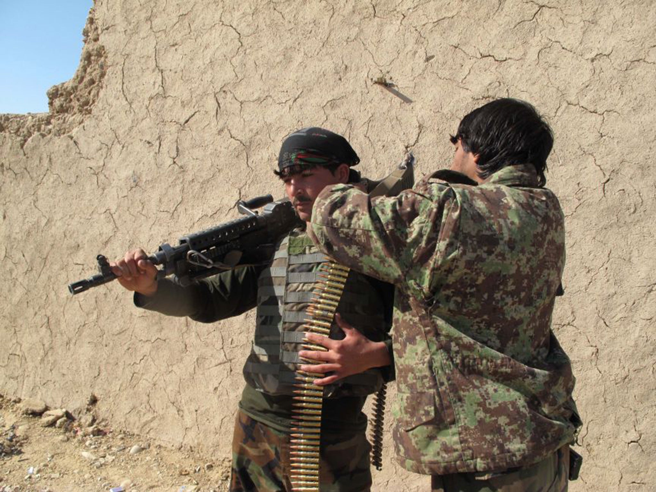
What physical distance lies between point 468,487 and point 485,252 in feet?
2.03

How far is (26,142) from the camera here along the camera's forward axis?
4.92 meters

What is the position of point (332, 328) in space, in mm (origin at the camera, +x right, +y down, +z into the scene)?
(13, 270, 2012)

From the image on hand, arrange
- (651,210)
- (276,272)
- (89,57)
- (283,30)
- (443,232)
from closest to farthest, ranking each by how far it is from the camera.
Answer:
(443,232)
(276,272)
(651,210)
(283,30)
(89,57)

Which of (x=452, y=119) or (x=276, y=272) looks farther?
(x=452, y=119)

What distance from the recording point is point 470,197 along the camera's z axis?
5.08 ft

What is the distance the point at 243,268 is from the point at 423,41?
1.69 meters

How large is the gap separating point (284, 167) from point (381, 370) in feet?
2.55

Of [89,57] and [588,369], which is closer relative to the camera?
[588,369]

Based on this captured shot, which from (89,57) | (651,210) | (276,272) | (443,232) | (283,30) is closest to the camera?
(443,232)

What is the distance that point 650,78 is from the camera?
2.77 m

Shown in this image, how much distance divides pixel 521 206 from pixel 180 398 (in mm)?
3132

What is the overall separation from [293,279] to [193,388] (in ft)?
7.18

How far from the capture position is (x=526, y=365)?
1.61 metres

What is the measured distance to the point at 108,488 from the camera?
3.87 meters

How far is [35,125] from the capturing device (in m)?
4.91

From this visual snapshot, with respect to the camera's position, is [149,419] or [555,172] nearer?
[555,172]

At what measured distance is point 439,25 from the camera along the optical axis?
10.7 ft

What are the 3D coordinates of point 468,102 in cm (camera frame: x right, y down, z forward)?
(72, -73, 317)

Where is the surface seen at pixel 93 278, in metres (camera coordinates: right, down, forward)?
(-0.77, 0.11, 2.02)

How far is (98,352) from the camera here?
4.50 meters

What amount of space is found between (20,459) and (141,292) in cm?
285

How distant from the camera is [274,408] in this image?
7.16 ft
